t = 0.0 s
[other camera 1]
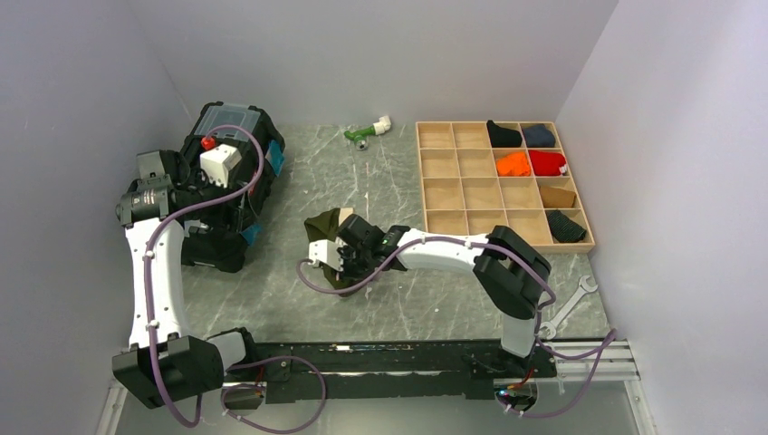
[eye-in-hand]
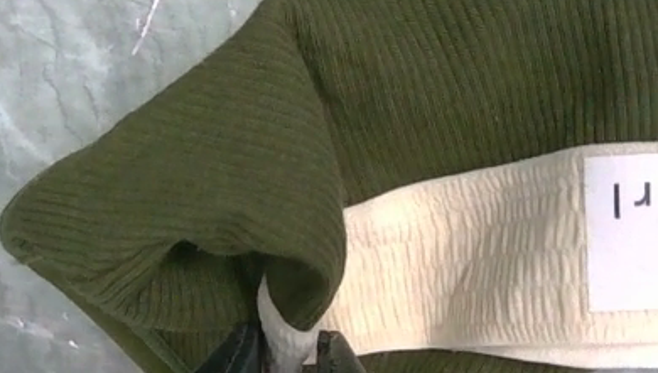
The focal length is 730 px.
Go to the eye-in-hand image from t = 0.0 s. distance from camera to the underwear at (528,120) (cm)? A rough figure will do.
The depth of the underwear at (528,120) is 13 cm.
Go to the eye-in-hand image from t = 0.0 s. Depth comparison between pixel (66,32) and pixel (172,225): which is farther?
Given pixel (66,32) and pixel (172,225), the farther one from the lens is pixel (66,32).
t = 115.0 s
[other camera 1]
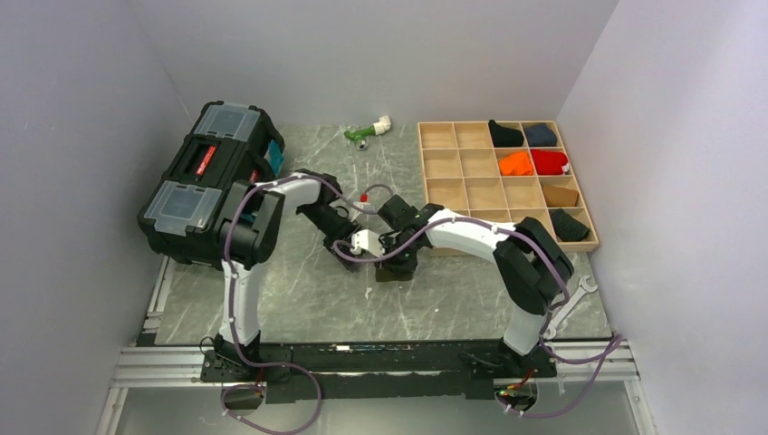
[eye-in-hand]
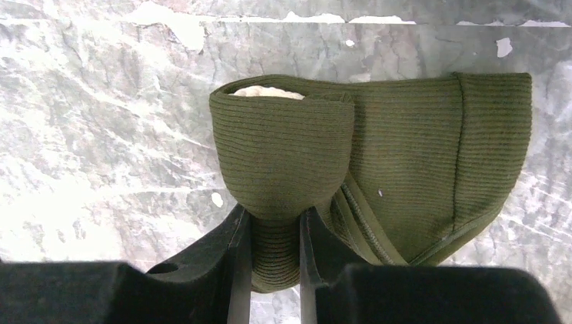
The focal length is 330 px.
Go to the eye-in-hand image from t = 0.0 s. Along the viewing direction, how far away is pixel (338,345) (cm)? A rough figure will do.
Along the camera's viewing axis, pixel (338,345) is 13 cm out.
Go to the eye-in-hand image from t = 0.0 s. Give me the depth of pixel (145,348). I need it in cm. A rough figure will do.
Pixel (145,348) is at a depth of 16 cm.
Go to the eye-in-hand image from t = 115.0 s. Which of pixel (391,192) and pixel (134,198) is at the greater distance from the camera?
Of the two, pixel (391,192) and pixel (134,198), the farther is pixel (134,198).
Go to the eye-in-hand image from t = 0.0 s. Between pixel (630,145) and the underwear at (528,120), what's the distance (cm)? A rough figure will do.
The vector from pixel (630,145) to the underwear at (528,120) has a length of 2 cm.
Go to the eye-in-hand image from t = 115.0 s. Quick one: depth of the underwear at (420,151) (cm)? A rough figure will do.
Measured from the camera, the underwear at (420,151) is 14 cm away.
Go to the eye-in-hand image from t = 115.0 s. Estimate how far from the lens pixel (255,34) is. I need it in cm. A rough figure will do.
The distance from the camera to pixel (255,34) is 13 cm.
